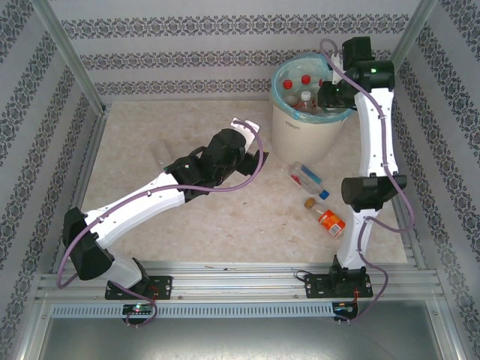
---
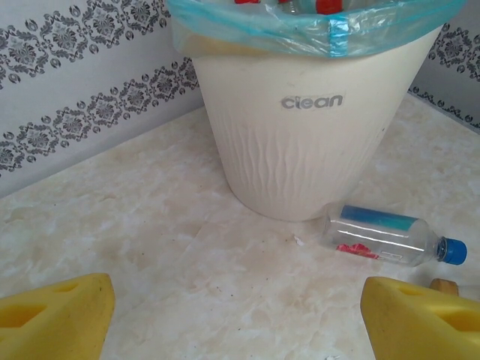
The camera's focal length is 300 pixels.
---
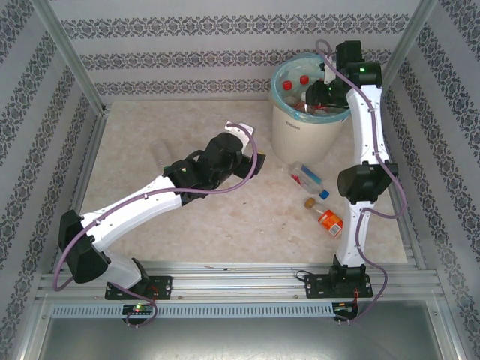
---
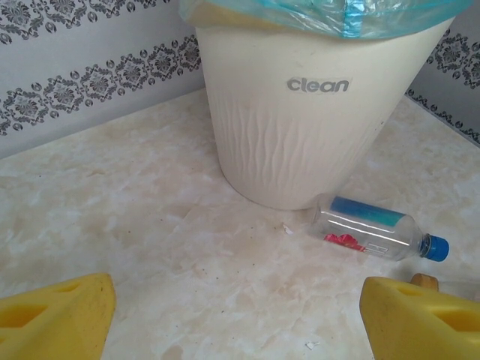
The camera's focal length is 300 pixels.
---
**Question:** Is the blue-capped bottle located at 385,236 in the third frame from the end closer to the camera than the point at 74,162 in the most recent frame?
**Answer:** Yes.

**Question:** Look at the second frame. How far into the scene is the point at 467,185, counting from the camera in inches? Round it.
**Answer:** 17 in.

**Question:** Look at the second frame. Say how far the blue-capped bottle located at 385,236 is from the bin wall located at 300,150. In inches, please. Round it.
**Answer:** 7 in.

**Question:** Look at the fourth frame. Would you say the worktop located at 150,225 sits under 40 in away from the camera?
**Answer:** Yes.

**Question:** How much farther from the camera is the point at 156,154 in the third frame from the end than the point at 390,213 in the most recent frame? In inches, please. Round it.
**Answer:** 7 in.

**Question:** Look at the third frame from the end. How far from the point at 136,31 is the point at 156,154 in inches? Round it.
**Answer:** 8 in.

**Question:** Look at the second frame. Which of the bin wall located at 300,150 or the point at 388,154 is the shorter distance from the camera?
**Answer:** The bin wall located at 300,150.

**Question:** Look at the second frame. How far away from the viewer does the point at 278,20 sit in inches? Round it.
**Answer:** 7 in.

